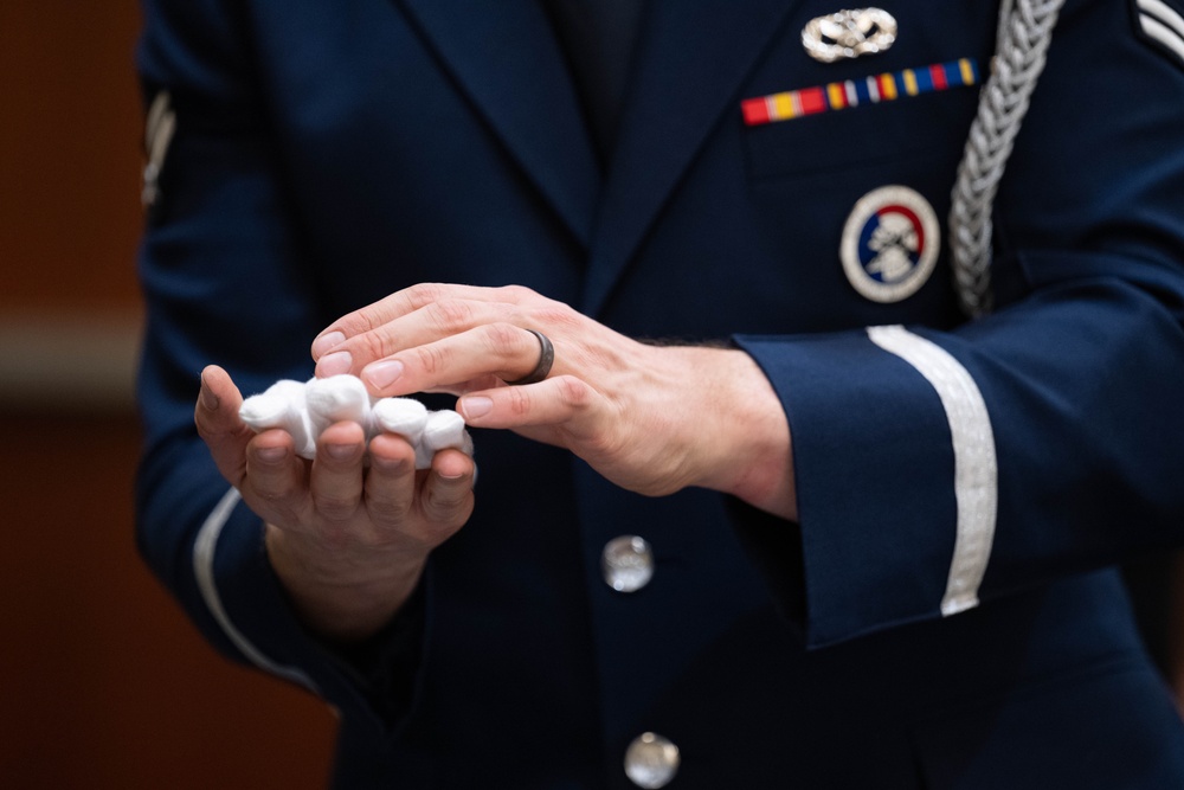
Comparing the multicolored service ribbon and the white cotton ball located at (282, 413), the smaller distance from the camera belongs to the white cotton ball.
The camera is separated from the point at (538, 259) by 89 cm.
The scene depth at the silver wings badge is 88 cm.
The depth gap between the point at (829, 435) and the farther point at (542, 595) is 12 cm.
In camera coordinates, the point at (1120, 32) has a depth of 87 cm.
